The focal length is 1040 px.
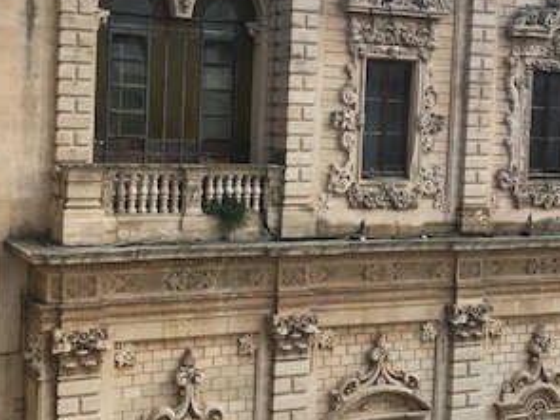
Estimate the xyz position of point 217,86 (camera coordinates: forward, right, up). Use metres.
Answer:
(16.34, -0.99, 1.95)

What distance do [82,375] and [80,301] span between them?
1.07 metres

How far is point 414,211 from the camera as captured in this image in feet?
56.9

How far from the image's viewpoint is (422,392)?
57.6 ft

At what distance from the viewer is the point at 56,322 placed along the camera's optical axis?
14329 millimetres

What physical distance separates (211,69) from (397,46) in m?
3.09

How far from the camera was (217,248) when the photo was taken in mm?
15131

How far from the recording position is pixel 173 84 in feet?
52.0

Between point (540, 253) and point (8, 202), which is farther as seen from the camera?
point (540, 253)

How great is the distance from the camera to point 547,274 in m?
18.4

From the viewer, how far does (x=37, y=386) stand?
47.6 ft

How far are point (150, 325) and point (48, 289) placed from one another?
173 cm

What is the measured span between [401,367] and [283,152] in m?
4.16

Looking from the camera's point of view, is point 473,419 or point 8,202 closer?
point 8,202

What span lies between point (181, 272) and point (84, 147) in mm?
2300

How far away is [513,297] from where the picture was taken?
18150 mm

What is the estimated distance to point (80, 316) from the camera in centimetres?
1446

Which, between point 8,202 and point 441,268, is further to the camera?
point 441,268

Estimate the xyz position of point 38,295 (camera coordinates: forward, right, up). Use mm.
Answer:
(14463, -3360, -1189)

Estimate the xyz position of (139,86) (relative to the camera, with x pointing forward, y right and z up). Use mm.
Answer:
(15619, -2128, 1868)

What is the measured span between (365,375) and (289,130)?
4.18m
